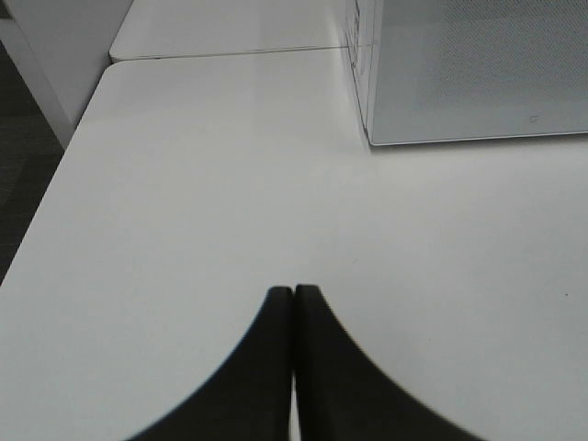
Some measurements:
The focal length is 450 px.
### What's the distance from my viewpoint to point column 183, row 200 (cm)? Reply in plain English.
The camera sees point column 183, row 200 at a depth of 50.8 centimetres.

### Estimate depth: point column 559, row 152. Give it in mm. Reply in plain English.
Relative to the camera, point column 559, row 152 sits at a depth of 518 millimetres.

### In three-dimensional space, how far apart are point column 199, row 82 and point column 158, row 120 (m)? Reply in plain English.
Point column 199, row 82 and point column 158, row 120 are 0.099 metres apart.

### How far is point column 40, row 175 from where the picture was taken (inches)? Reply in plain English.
Measured from the camera, point column 40, row 175 is 71.7 inches away.

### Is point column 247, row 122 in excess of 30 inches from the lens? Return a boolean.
False

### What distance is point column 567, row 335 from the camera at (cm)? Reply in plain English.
The range from the camera to point column 567, row 335 is 37.4 centimetres.

